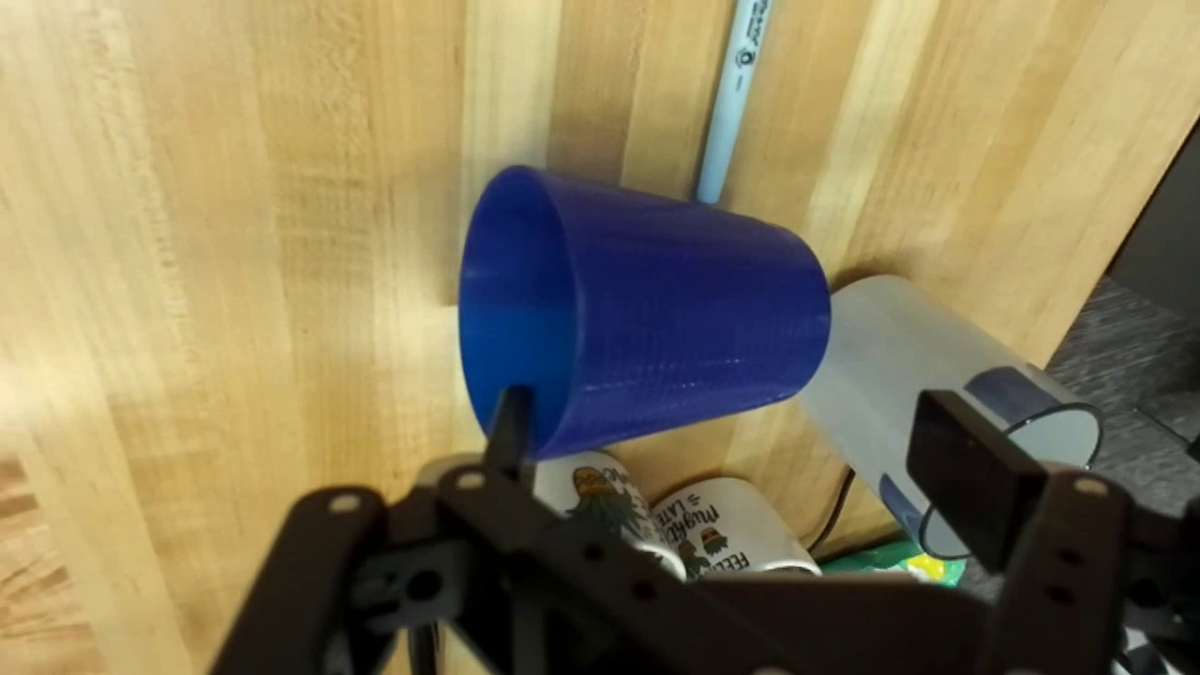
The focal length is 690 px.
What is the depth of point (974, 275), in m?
0.319
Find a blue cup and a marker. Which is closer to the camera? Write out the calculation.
Blue cup: pixel (643, 298), depth ~ 15.8 cm
Marker: pixel (743, 50), depth ~ 20.4 cm
Depths: 15.8 < 20.4
Closer: blue cup
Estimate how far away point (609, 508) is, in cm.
26.4
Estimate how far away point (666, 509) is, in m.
0.324
